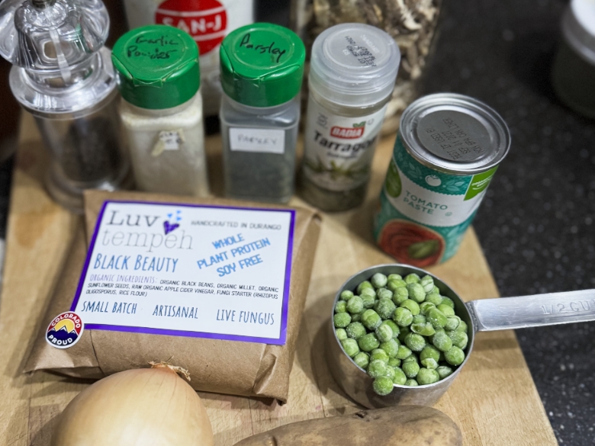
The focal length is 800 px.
Looking through the camera, the brown paper wrapping at (178,349) is about 39.1 cm away.
The pepper grinder at (65,83) lies at roughly 42.3 cm from the camera.
The nearer to the camera, of the point at (116,443) and the point at (560,433), is the point at (116,443).
Between the point at (190,164) and the point at (408,443), the one that comes first in depth is the point at (408,443).
Measured point to point, the pepper grinder at (65,83) and the point at (190,164) are 8.0 cm apart.
The distance separating the brown paper wrapping at (178,349) and the point at (408,443) is roughly 11.8 cm.
